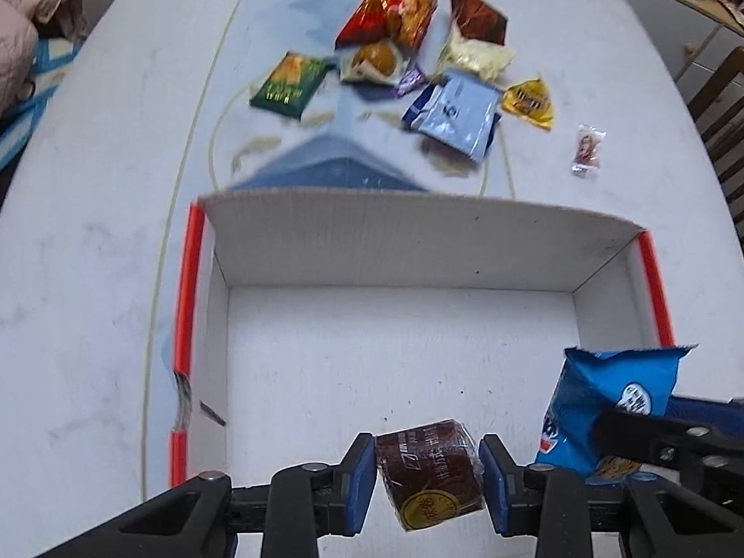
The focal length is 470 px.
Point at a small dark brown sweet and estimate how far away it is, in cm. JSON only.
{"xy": [430, 465], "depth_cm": 14.0}
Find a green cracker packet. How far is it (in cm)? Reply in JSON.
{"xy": [288, 89], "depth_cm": 37.6}
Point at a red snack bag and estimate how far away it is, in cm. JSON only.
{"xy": [392, 10], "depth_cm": 38.4}
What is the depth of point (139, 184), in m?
0.328
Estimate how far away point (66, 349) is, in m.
0.274
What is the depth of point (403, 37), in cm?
40.1
